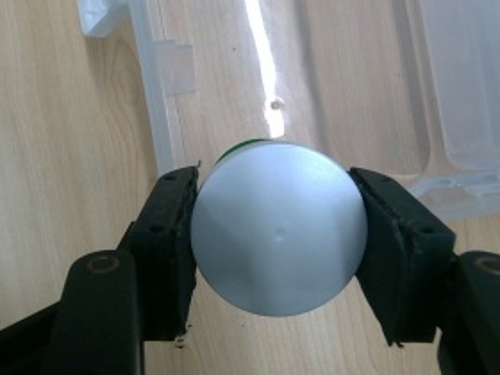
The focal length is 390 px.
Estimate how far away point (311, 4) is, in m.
0.272
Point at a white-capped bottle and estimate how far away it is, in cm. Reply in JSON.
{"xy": [277, 227], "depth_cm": 8.6}
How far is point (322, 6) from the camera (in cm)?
27.3
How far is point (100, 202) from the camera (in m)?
0.261
